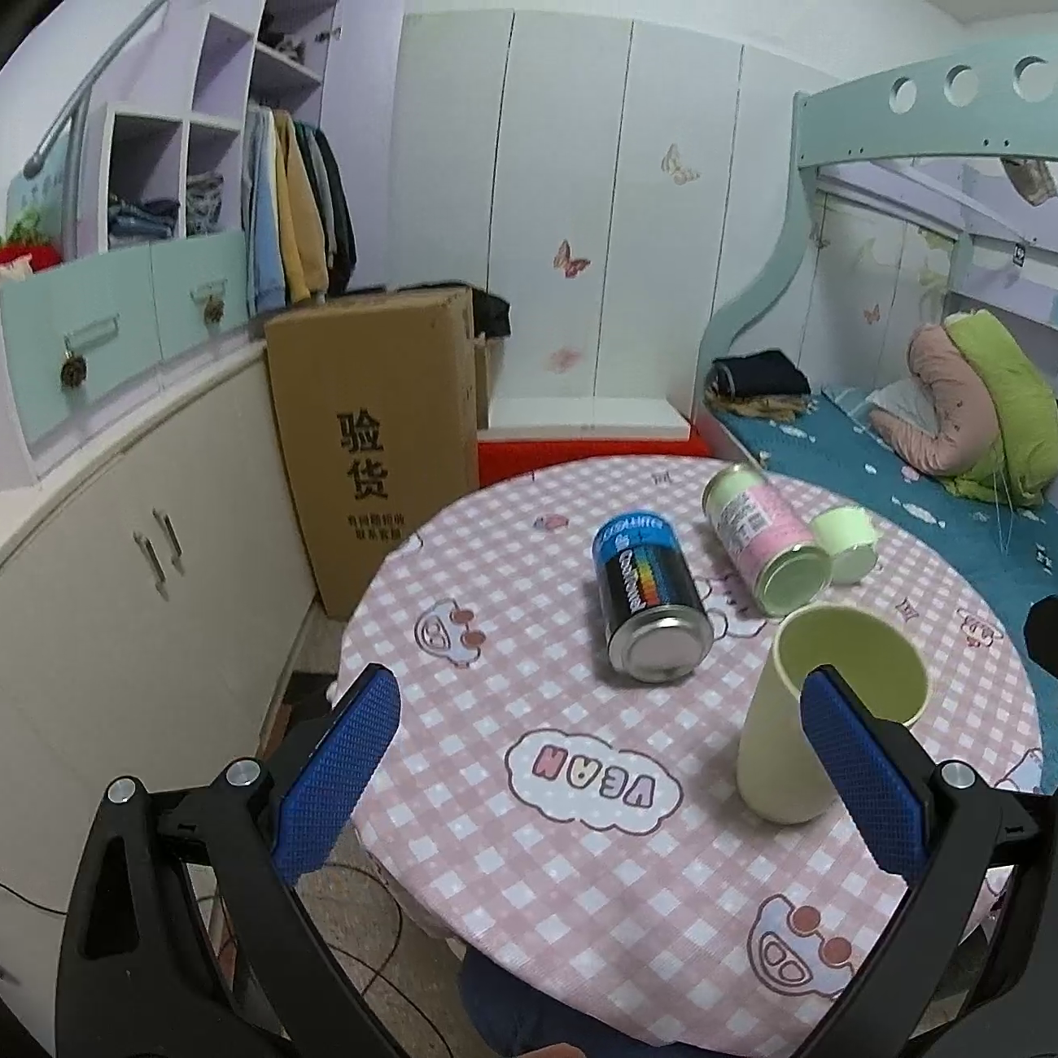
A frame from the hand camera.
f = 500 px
- which nearer the blue can @ (650, 607) or the pink can @ (764, 538): the blue can
- the blue can @ (650, 607) physical width: 0.061 m
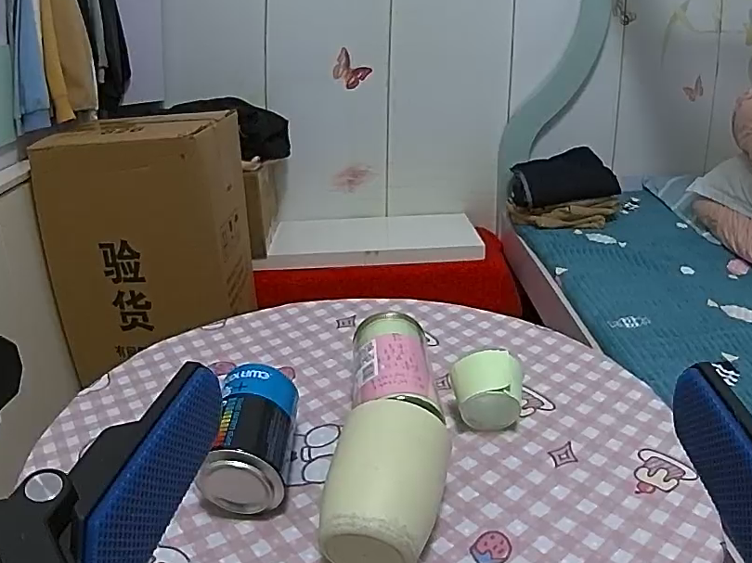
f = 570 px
- which nearer the cream bottle @ (387, 473) or the small green cup @ (486, 390): the cream bottle
- the small green cup @ (486, 390) physical width: 0.056 m
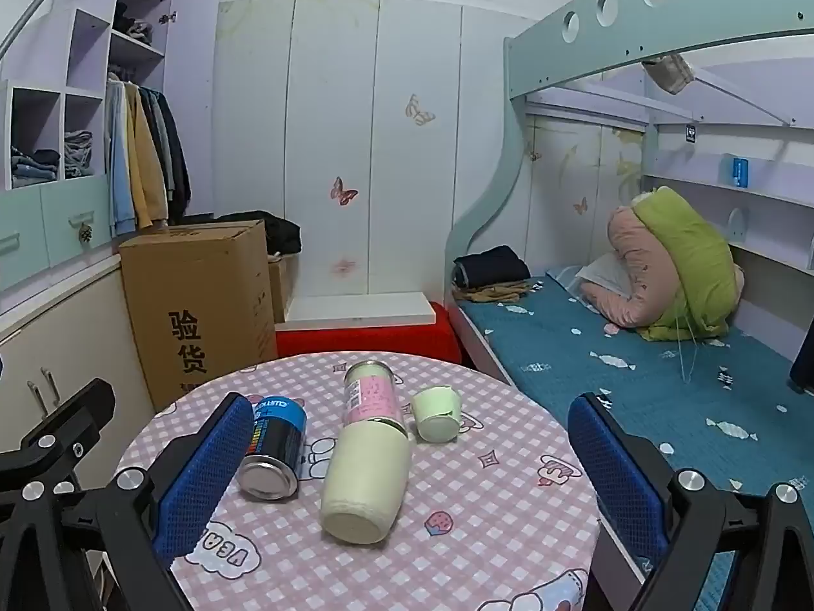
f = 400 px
- which nearer the small pale green cup @ (438, 415) or the bunk bed @ (701, 386): the small pale green cup
